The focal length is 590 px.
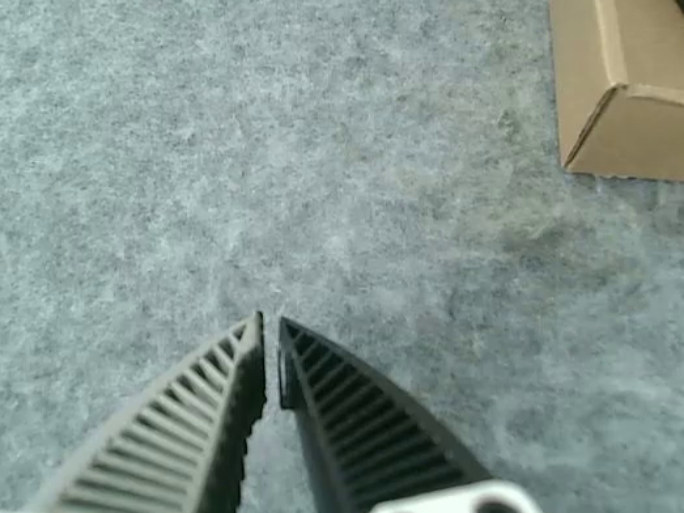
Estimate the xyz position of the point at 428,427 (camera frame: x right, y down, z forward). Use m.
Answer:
(0.014, 0.027, 0.097)

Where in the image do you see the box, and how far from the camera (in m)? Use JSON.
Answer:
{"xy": [648, 131], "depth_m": 0.176}

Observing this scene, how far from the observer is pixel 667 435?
0.563ft

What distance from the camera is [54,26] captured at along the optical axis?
0.690 ft

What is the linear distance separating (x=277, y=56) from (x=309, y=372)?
0.13 m

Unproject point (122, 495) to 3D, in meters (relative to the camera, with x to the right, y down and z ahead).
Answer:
(-0.032, 0.035, 0.086)

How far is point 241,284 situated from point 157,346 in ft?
0.10

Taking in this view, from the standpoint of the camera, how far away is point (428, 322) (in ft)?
0.59

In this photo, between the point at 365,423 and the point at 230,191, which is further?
the point at 230,191

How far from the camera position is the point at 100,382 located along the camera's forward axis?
0.17m

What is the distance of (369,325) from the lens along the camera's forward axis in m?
0.18

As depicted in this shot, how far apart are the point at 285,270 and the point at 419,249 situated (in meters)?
0.04

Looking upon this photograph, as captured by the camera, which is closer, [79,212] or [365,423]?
[365,423]

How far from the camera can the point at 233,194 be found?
0.19m

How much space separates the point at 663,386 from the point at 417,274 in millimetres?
77

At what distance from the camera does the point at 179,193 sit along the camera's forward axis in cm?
19.0

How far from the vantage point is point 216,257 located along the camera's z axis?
0.602ft
